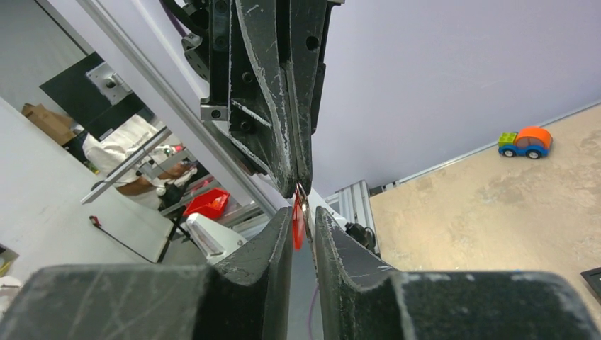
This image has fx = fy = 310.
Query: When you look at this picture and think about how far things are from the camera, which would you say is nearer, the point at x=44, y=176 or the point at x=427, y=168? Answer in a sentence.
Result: Of the point at x=44, y=176 and the point at x=427, y=168, the shallower in depth is the point at x=427, y=168.
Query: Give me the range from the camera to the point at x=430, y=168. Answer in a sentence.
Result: The distance between the lens and the point at x=430, y=168 is 33.9 inches.
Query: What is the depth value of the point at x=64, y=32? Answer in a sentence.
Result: Looking through the camera, the point at x=64, y=32 is about 118.2 inches away.
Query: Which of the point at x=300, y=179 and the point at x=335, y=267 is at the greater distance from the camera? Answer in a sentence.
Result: Seen from the camera, of the point at x=300, y=179 and the point at x=335, y=267 the further one is the point at x=300, y=179.
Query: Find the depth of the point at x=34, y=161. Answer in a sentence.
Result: The estimated depth of the point at x=34, y=161 from the camera is 89.5 inches.
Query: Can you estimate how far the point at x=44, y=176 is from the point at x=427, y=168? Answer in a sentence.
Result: From the point at x=427, y=168 to the point at x=44, y=176 it is 107.5 inches.
